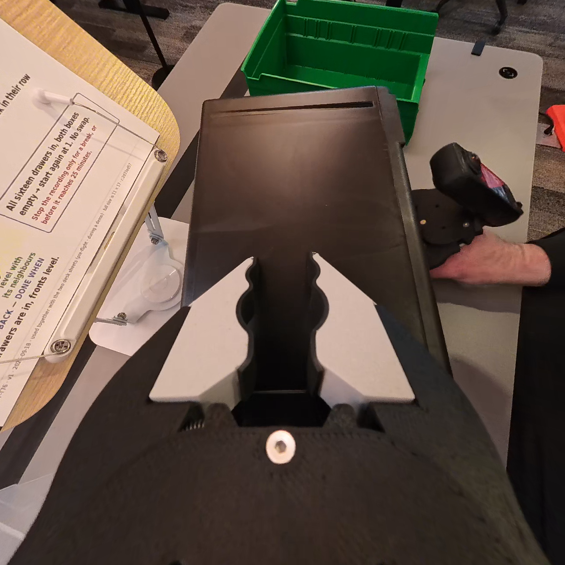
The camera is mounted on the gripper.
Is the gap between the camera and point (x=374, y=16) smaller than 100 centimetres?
Yes
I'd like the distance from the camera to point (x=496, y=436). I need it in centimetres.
Around 30.1 centimetres
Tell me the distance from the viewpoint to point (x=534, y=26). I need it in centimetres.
Around 154.5 centimetres
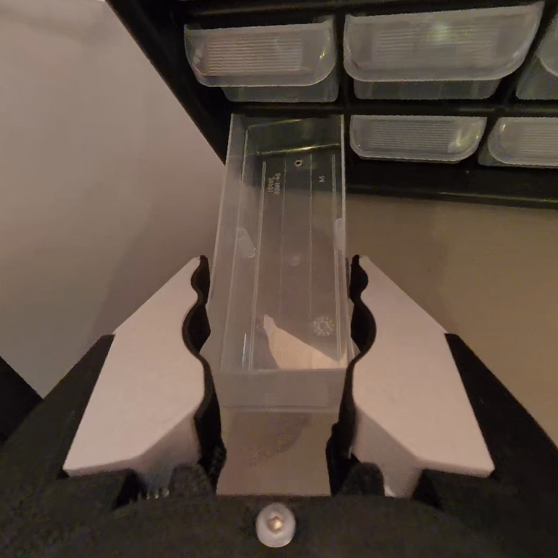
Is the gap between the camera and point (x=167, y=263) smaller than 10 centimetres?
No
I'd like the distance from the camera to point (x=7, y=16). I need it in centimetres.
Around 33.4 centimetres
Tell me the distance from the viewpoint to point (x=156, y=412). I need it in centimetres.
Around 6.9 centimetres
